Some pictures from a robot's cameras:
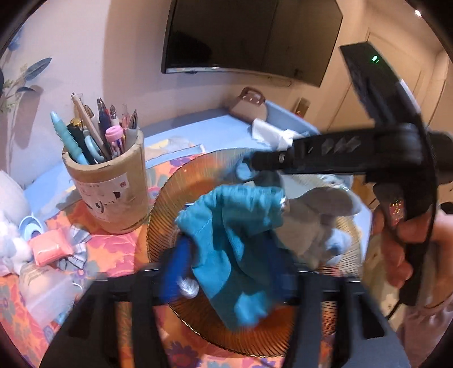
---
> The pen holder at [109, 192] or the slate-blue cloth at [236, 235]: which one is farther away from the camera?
the pen holder
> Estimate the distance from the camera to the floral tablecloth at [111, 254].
18.0 centimeters
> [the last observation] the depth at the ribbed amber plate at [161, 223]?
17.4 centimeters
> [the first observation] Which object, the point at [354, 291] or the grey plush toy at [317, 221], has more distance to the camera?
the grey plush toy at [317, 221]
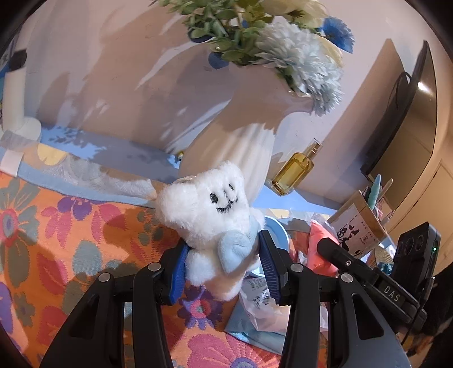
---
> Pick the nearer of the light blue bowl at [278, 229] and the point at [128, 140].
the light blue bowl at [278, 229]
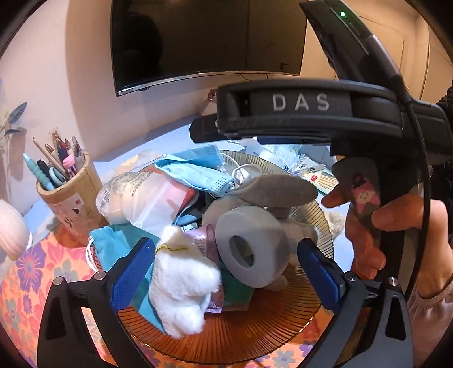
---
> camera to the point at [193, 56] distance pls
31.5 centimeters
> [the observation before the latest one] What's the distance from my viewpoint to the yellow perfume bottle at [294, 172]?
34.4 centimeters
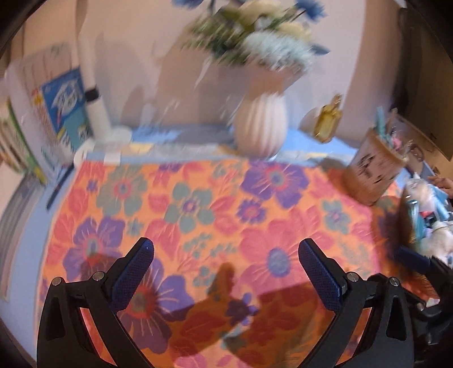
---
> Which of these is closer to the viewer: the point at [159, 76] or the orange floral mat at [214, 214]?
the orange floral mat at [214, 214]
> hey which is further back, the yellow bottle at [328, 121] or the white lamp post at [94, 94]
the yellow bottle
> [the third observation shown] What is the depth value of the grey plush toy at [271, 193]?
16.0 centimeters
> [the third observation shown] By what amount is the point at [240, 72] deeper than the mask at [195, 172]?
27.1 centimeters
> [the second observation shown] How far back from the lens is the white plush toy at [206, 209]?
9.9 centimeters
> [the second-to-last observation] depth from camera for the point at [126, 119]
38.4 centimeters
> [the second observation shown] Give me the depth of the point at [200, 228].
9.4 centimeters
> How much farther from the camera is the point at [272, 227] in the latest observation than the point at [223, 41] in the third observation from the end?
12.8 centimeters
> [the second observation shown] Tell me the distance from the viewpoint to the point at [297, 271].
7.2 centimeters
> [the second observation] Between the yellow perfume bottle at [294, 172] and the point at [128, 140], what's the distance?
32.6 centimeters
